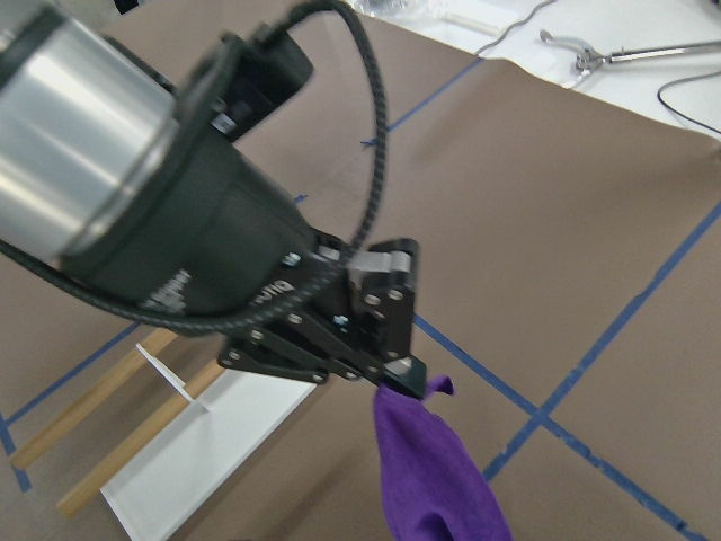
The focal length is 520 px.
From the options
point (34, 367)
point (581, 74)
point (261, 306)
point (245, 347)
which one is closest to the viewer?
point (261, 306)

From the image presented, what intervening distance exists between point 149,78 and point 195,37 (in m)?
0.97

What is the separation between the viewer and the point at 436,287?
1.869 feet

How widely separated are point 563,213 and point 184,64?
75.2cm

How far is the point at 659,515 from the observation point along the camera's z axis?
0.40 m

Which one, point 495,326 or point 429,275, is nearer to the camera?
point 495,326

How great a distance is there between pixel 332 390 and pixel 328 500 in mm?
104

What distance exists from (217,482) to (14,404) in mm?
287

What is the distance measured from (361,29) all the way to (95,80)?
0.11m

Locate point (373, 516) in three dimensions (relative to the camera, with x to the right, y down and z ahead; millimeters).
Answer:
(10, 212, 445)

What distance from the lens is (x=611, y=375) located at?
475 mm

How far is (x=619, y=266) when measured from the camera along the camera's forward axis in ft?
1.77

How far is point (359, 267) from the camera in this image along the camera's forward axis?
0.23m

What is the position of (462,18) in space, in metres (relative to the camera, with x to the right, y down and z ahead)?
(0.203, -0.507, 1.054)

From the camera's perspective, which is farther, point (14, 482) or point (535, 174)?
point (535, 174)

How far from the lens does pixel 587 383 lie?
475 millimetres

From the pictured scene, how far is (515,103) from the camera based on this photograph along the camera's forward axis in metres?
0.72

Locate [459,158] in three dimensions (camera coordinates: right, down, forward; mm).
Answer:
(127, -144, 681)

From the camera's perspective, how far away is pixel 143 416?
550mm

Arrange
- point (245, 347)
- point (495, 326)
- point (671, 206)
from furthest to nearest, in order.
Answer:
point (671, 206) → point (495, 326) → point (245, 347)

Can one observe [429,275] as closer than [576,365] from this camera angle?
No

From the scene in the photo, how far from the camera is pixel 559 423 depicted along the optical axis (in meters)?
0.46

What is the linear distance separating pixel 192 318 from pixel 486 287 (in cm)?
40.6
